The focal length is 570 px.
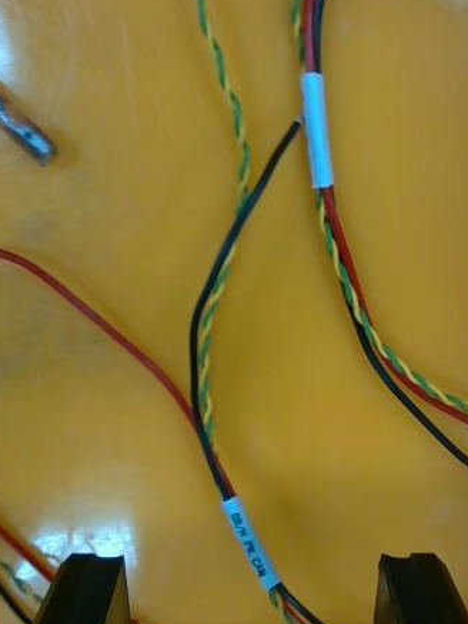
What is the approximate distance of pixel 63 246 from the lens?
0.424 ft

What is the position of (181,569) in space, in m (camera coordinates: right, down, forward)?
(-0.014, 0.068, 0.151)

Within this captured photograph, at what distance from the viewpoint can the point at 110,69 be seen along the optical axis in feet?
0.39

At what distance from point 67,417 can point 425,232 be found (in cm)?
9.6

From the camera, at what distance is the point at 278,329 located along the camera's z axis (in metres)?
0.13

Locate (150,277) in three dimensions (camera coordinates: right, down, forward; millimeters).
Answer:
(-19, -8, 130)

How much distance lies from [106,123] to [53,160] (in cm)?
1.5

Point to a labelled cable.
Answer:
(251, 549)

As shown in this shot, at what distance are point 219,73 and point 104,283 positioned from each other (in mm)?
53

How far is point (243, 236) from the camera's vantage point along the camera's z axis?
125mm

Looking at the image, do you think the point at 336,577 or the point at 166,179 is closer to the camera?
the point at 166,179

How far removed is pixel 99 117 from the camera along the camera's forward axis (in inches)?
4.75

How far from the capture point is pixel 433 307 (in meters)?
0.13

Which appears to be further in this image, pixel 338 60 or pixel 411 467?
pixel 411 467

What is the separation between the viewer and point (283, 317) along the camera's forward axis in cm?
12.9

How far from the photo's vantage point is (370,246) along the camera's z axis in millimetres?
123

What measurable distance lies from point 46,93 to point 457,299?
101 millimetres
